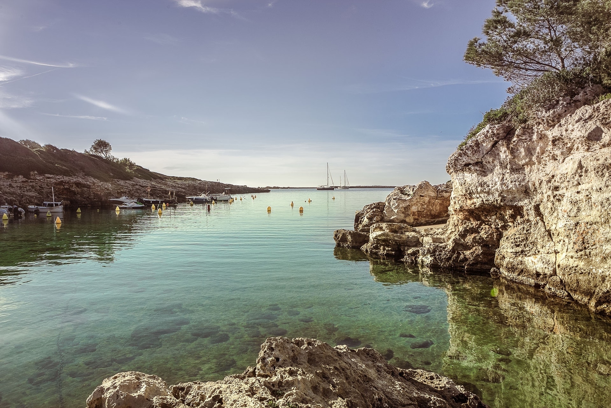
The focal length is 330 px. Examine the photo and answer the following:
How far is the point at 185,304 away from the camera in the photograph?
9992 millimetres

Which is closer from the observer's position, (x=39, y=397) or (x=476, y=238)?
(x=39, y=397)

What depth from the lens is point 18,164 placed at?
58.3 metres

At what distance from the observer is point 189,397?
3.61 metres

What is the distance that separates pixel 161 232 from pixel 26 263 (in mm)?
11384

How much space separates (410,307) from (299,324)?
11.8ft

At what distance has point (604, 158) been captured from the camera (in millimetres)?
8250

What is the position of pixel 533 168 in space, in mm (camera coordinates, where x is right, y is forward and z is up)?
(7322, 10695, 1151)

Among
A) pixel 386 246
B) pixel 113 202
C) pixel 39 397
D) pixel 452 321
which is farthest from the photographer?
pixel 113 202

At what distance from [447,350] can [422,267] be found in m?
7.52

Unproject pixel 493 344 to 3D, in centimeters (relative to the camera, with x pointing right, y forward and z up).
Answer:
(404, 715, -301)

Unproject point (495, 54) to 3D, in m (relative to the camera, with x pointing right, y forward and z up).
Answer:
(8.56, 15.03, 6.75)

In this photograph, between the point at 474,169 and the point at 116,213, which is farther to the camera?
the point at 116,213

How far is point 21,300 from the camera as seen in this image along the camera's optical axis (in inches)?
403

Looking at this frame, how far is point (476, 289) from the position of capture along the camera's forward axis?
36.5 feet

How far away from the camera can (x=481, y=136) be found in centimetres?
1254

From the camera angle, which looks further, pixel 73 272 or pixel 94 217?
pixel 94 217

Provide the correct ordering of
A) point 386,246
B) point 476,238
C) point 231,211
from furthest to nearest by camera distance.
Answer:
point 231,211 > point 386,246 > point 476,238

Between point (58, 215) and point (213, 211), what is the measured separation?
18.9 metres

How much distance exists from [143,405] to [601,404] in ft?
20.9

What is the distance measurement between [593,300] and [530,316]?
5.24ft

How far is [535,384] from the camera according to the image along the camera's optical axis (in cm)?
555

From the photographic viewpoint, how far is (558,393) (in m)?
5.31
